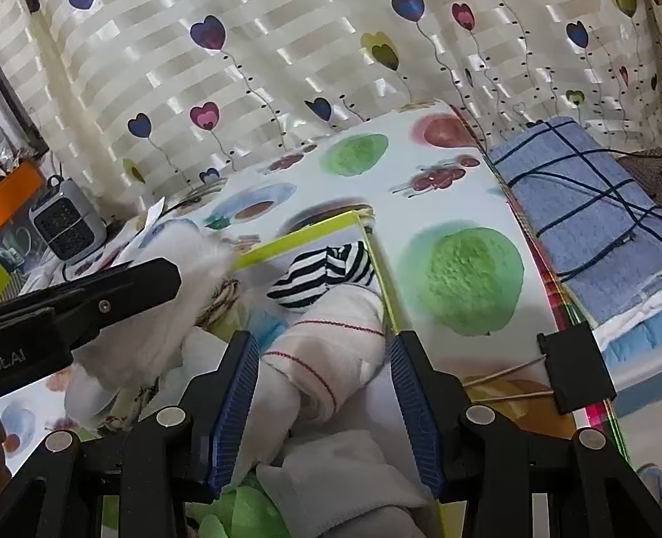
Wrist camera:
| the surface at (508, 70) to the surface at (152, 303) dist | 0.647 m |
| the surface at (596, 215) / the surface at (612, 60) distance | 0.326 m |
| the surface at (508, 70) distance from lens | 0.545 m |
